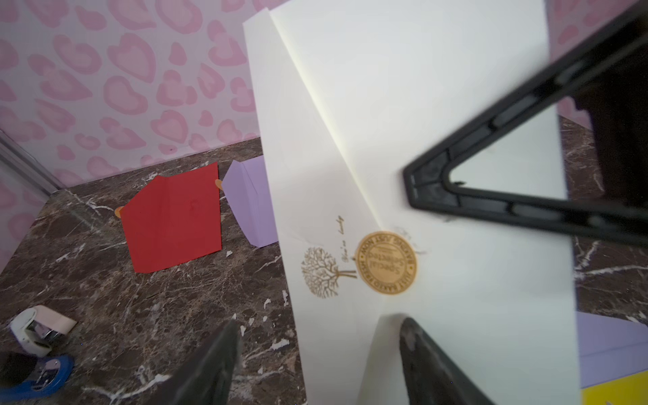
> Quick one: depth of the spot at pixel 410,93, in cm?
Approx. 8 cm
> Which of the two, the spot at pixel 265,261 or the spot at pixel 305,14, is further from the camera?
The spot at pixel 265,261
> Where along the depth axis is the spot at pixel 71,107, counting from the camera, in cm?
Approx. 43 cm
> How far back from the lens is the spot at pixel 54,163, in cm?
Approx. 48 cm
> Tell me the distance between the spot at pixel 305,14 and the spot at pixel 54,163. [cm]
Approx. 68 cm
> Report the depth value at the spot at pixel 457,359. [cm]
Approx. 8 cm
> Depth to the spot at pixel 124,333, please. [cm]
Approx. 29 cm
